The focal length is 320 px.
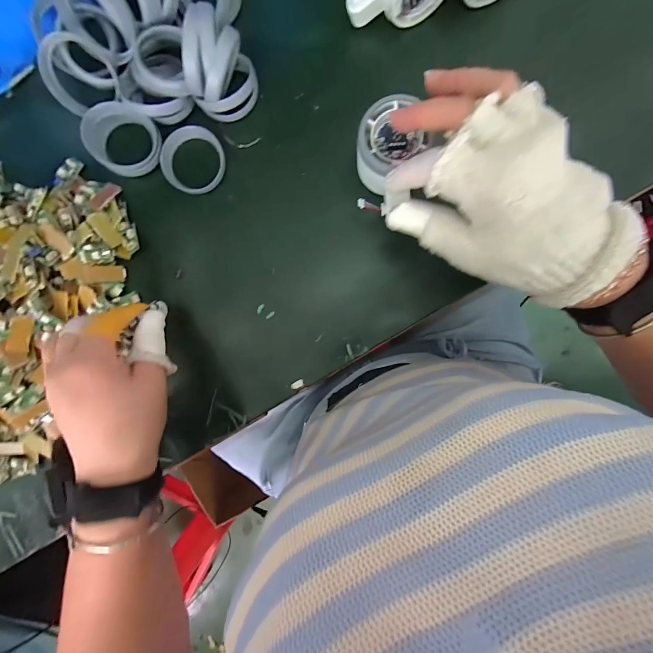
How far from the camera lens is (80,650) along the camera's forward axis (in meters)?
0.221

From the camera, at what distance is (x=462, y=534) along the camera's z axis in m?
0.153

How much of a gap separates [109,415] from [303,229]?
216mm

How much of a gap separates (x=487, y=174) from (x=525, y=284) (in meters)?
0.072

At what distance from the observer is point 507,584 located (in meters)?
0.136

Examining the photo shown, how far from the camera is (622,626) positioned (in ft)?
0.379

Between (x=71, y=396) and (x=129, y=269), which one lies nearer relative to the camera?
(x=71, y=396)

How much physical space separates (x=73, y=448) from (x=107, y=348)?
7.0cm

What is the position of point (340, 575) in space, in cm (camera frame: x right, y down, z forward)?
(0.7, 12.5, 15.9)

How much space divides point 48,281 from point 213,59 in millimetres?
246

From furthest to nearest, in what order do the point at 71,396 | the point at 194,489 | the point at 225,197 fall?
1. the point at 194,489
2. the point at 225,197
3. the point at 71,396

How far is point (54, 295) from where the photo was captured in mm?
296

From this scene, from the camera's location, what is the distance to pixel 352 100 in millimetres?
298

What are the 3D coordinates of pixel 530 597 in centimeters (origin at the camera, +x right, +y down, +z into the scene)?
(8.4, 11.2, 13.1)

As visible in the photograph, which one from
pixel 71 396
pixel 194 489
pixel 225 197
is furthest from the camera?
pixel 194 489

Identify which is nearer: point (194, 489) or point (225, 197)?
point (225, 197)

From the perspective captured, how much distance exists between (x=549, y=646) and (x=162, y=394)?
0.252 m

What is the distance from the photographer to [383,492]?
0.581 feet

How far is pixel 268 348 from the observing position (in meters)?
0.305

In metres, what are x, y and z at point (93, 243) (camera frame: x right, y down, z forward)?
(-0.221, -0.079, 0.301)

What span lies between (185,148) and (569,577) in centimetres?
39.9

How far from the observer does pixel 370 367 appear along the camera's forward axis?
1.244ft

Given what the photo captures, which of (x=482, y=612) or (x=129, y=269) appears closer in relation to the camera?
(x=482, y=612)
